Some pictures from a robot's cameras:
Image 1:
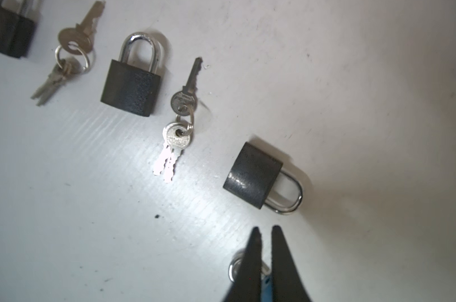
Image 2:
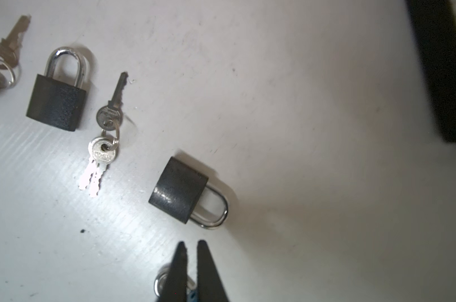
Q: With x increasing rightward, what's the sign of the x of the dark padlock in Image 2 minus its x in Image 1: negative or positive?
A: Negative.
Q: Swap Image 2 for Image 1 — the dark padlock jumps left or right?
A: Right.
